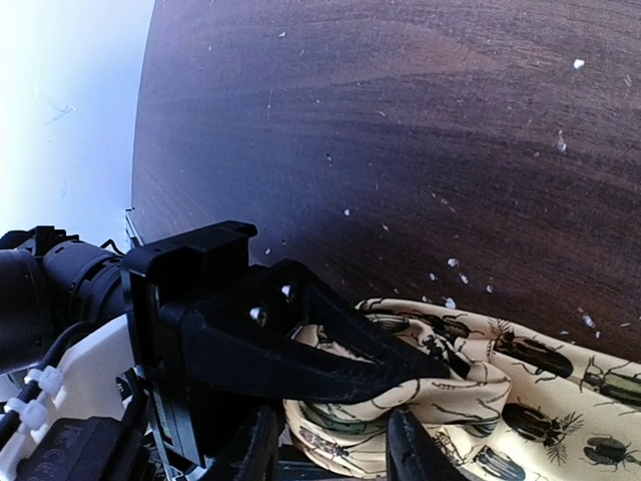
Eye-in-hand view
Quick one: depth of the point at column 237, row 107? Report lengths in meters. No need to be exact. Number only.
0.22
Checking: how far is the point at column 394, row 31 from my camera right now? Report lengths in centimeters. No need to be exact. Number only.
12
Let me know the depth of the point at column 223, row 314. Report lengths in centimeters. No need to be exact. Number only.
9
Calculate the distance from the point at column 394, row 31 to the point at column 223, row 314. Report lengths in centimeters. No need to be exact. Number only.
12
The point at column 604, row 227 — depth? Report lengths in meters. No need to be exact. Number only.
0.07
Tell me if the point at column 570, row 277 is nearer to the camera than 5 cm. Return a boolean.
false
